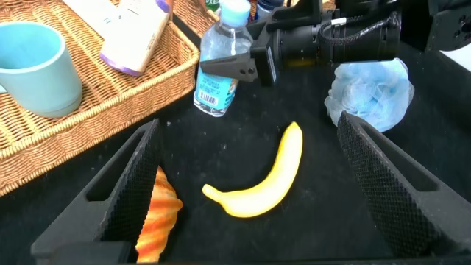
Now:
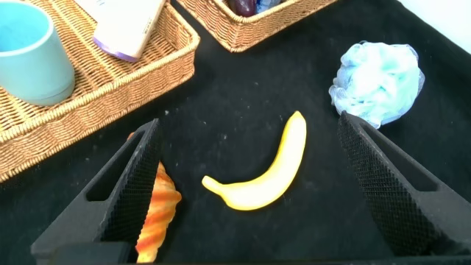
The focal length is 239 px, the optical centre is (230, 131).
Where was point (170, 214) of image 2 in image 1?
[171, 221]
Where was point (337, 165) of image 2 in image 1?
[333, 173]
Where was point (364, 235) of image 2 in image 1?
[360, 242]
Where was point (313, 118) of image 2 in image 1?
[309, 129]
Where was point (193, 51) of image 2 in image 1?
[194, 65]
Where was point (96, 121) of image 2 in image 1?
[101, 132]
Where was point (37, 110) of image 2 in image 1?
[46, 121]
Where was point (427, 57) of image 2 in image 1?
[418, 68]
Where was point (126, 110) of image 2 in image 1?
[130, 121]
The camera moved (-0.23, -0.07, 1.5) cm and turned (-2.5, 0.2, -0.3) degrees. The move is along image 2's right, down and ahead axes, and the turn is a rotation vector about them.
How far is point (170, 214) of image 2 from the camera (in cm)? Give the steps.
In image 1: (171, 221)
Lens distortion: small
Corrected for the turn = (171, 221) rotated by (2.5, -0.2, 0.3) degrees = (171, 209)
Shift in y = 209 - 214 = -5 px, too small to triangulate
Depth ≈ 25.9 cm
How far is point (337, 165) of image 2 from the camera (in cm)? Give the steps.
In image 1: (333, 173)
Lens distortion: small
Corrected for the turn = (333, 173) rotated by (2.5, -0.2, 0.3) degrees = (331, 163)
Shift in x = 331 - 337 = -6 px, too small to triangulate
Depth ≈ 36.0 cm
